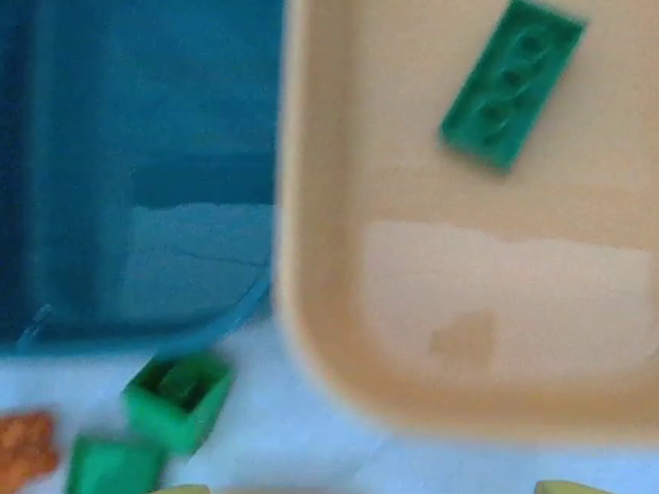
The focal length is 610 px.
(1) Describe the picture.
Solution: A blurry close-up looks down on a blue tub and a tan tub side by side on a pale surface, with a green brick in the tan one and a few green and orange pieces outside.
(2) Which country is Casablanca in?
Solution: Morocco
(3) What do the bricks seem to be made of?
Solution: They seem to be made of plastic.
(4) I'd like the distance from the camera to the green brick near (x=512, y=83). Answer in meters. Format: JSON
Solution: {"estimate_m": 0.238}
(5) How far from the camera would you say the orange-yellow tub near (x=524, y=314) is? Answer in meters. Format: JSON
Solution: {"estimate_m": 0.246}
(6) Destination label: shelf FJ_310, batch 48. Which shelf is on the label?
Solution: The label says shelf FJ_310.
